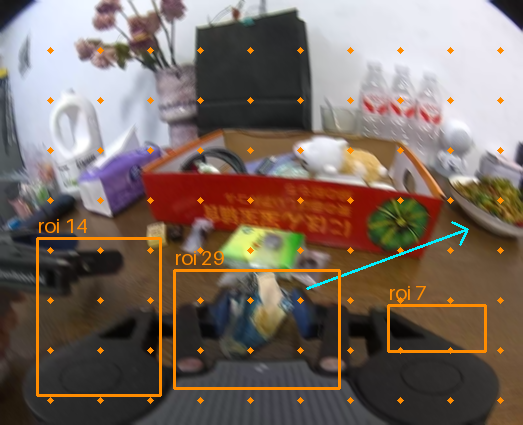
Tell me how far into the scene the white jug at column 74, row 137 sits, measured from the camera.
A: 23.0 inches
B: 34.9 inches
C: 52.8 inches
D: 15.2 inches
D
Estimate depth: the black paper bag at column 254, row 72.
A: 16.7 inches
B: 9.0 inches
A
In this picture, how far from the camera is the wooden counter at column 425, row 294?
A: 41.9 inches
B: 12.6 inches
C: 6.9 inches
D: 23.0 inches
C
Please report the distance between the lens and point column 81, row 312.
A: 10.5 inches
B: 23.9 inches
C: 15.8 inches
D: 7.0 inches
D
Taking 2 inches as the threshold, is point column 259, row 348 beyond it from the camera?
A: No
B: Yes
B
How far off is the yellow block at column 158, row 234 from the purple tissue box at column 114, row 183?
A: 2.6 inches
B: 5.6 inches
B
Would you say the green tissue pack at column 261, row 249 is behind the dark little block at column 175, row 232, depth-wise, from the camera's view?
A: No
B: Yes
A
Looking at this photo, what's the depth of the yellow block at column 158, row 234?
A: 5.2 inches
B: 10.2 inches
B
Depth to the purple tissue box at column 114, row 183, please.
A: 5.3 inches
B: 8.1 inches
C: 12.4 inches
C
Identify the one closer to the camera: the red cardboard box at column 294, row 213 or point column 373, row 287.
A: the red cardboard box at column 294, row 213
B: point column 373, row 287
B
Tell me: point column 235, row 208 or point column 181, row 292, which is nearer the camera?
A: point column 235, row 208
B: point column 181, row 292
B
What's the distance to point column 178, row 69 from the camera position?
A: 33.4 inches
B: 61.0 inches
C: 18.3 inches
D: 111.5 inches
C
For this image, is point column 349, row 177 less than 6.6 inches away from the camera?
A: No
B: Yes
A
